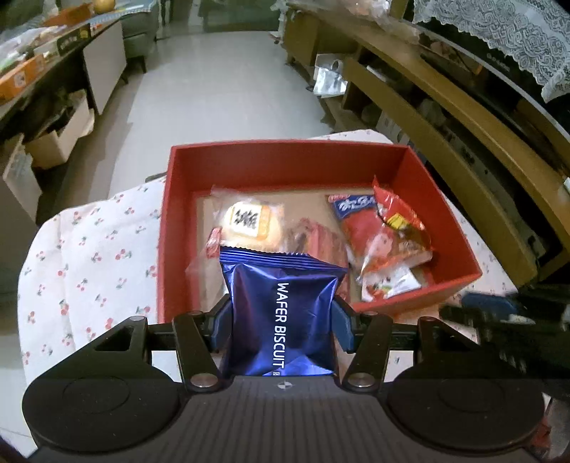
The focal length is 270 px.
- how far away is the spot at pixel (221, 417) from the camera in this shot
Give it in meters.
- Close to 0.046m.
- how far away is the wafer biscuit pack at (281, 313) from the camera in this shot
Give it in meters.
- Close to 0.145m.
- how far away is the red box at (285, 164) from the camera in this shot
Give it in meters.
- Close to 0.293m.
- how far away is the spot at pixel (145, 352) from the camera in this shot
Give it in meters.
- Close to 0.070m.
- how far away is the spot at pixel (236, 453) from the camera in this shot
Give it in meters.
- Close to 0.037m.
- how far away is the spot at pixel (140, 364) from the camera in this shot
Give it in meters.
- Close to 0.061m.
